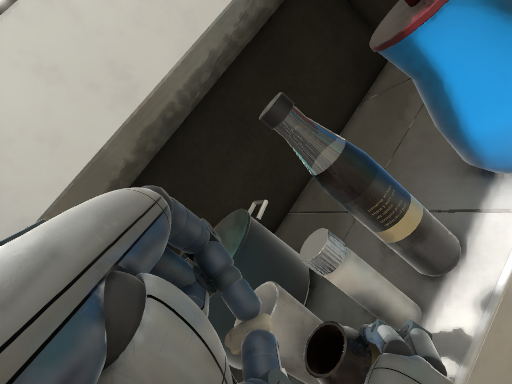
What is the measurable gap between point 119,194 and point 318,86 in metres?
0.765

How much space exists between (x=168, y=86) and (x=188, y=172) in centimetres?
47.0

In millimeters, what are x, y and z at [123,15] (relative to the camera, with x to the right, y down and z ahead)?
(-73, -97, 190)

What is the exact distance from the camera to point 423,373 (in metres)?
0.196

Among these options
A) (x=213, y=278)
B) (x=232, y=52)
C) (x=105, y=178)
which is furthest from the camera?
(x=232, y=52)

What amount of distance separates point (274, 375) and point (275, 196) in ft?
2.071

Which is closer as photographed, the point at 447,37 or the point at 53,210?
the point at 53,210

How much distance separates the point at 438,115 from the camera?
342mm

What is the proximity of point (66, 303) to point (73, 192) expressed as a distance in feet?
0.498

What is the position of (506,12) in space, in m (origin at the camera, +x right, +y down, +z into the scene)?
(0.199, -0.143, 0.273)

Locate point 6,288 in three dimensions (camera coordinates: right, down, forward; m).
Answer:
(-0.043, 0.017, 0.059)

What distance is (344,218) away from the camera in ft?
1.800

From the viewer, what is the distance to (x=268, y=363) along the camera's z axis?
5.10 inches

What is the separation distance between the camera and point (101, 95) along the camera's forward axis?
183mm

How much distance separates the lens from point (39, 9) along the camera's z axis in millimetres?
176

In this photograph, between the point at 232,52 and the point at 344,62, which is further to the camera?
the point at 344,62

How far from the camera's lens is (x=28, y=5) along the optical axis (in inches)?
6.85

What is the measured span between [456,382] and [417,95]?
504 millimetres

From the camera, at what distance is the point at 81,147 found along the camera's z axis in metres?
0.178

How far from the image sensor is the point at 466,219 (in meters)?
0.351

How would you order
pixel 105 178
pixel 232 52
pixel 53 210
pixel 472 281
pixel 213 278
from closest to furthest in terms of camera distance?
pixel 213 278 < pixel 53 210 < pixel 105 178 < pixel 472 281 < pixel 232 52

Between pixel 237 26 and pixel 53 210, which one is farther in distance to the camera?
pixel 237 26

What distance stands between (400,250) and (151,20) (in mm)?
279
